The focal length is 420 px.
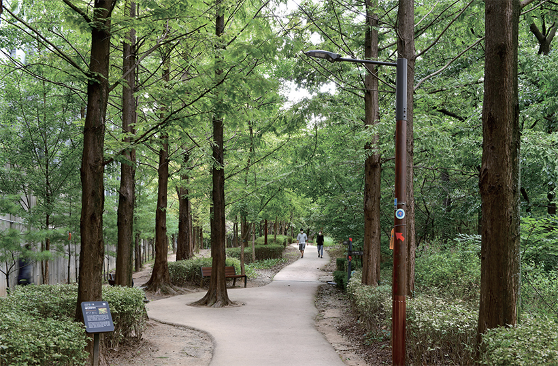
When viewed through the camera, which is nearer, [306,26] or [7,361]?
[7,361]

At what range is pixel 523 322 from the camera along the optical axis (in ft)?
16.4

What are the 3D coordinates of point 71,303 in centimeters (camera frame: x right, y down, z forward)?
(-331, 192, 665)

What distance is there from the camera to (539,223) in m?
7.20

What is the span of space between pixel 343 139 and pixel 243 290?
745 cm

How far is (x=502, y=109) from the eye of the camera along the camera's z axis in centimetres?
477

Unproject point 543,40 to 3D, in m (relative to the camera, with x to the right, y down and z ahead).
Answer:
(9.55, -5.15, 15.06)

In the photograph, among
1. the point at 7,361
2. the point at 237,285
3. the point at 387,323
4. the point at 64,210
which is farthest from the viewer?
the point at 237,285

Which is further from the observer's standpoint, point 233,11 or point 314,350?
point 233,11

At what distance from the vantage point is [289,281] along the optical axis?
772 inches

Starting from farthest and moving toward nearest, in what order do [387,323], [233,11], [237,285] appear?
1. [237,285]
2. [233,11]
3. [387,323]

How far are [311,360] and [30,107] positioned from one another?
11.8 meters

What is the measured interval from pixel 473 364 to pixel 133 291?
18.6ft

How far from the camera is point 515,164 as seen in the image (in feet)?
15.7

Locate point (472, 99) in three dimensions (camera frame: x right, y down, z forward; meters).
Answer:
(6.17, -2.65, 13.27)

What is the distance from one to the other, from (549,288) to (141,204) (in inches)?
673

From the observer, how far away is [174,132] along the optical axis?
23.6ft

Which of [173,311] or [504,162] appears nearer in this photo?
[504,162]

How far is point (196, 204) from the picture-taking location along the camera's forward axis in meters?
28.2

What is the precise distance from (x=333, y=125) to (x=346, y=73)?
5.20ft

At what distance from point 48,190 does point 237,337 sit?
29.1ft

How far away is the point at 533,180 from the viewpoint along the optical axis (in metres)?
12.8

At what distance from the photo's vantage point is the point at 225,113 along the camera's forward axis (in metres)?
7.20
